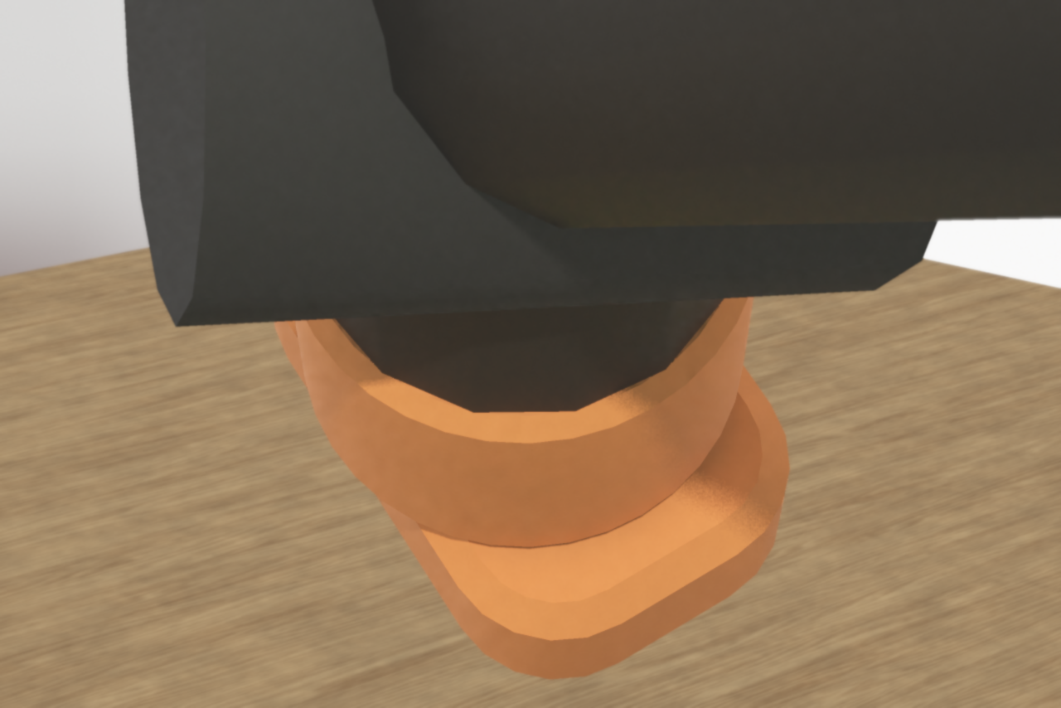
camera range to the point at x=178, y=57 (cm) = 38.4
extra camera distance the point at x=142, y=686 compared to the point at x=670, y=427 (cm) = 292.7
measured depth of the point at x=301, y=405 (cm) = 443.9
the point at x=310, y=550 distance from lens (cm) = 383.8
